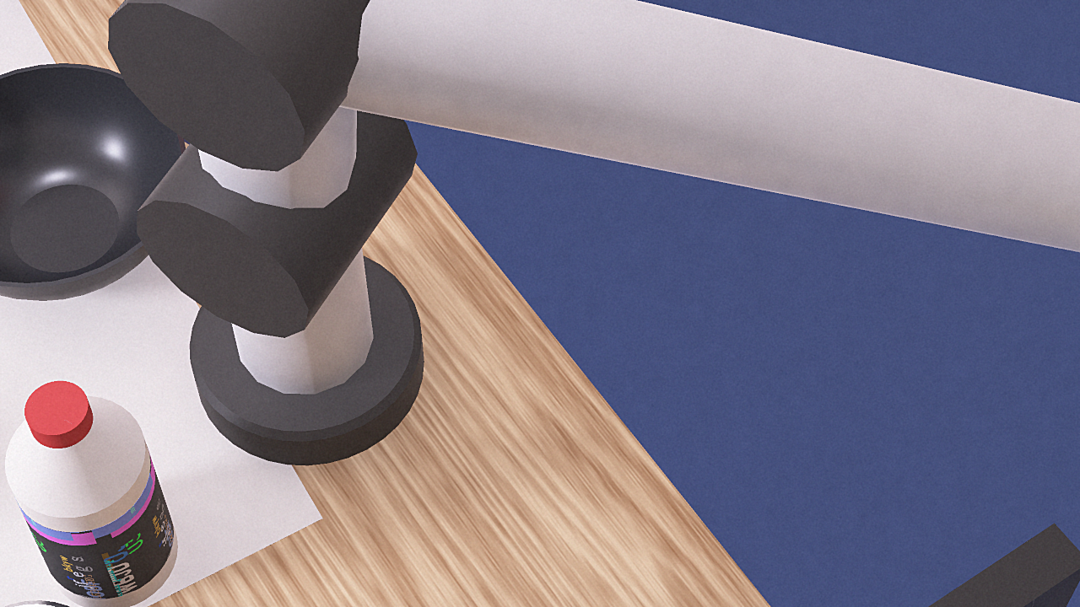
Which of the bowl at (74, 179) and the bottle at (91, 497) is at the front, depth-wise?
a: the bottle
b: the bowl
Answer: a
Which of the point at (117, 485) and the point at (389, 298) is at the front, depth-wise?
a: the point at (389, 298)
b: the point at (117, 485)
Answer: b
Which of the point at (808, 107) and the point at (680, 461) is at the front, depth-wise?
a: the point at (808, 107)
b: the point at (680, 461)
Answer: a
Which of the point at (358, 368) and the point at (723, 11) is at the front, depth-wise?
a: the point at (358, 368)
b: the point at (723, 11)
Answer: a
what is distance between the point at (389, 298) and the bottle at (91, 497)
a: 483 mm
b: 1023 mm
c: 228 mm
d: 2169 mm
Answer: c
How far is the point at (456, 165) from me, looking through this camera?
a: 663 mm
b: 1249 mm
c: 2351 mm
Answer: c
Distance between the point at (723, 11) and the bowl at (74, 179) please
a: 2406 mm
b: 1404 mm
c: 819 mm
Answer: b
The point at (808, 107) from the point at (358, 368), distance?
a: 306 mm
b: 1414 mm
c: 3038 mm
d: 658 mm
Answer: a
